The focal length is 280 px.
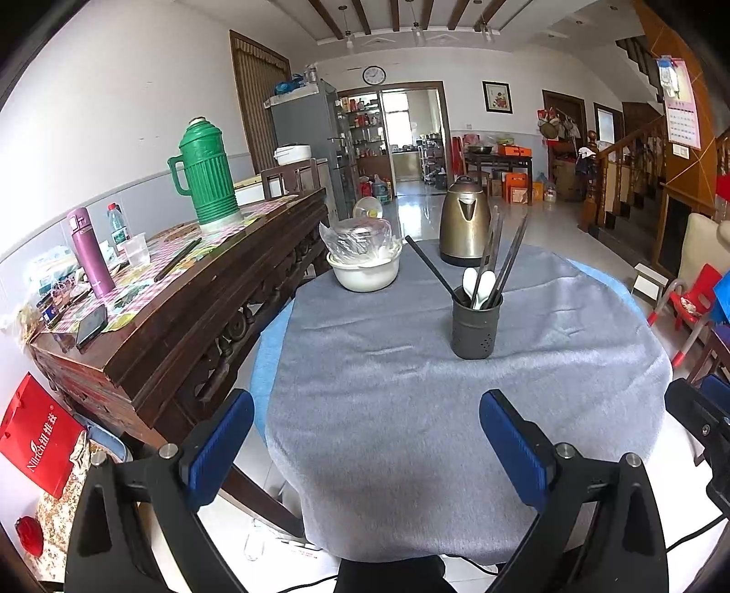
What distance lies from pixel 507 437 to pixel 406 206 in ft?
13.864

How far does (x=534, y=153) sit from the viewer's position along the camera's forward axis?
357.6 cm

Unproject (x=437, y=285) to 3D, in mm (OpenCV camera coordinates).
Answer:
(173, -67, 643)

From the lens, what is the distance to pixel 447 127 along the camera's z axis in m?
3.671

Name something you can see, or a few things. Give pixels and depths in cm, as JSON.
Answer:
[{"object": "dark grey perforated utensil cup", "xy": [477, 326], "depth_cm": 38.9}]

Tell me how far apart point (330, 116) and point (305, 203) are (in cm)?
233.3

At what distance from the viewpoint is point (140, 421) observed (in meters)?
0.263

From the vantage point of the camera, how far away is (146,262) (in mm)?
556

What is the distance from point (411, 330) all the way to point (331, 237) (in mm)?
272

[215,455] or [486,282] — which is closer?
[215,455]

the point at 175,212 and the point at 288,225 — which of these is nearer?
the point at 288,225

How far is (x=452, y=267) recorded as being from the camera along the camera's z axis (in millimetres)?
706

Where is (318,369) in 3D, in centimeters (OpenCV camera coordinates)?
(-7.8, 9.5, 46.3)

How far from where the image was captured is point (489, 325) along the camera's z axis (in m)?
0.388

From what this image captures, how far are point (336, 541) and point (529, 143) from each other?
211.55 inches

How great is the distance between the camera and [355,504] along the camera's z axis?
26.7 cm

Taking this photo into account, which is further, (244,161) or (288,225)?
(244,161)

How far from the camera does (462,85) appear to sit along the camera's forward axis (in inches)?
125.61
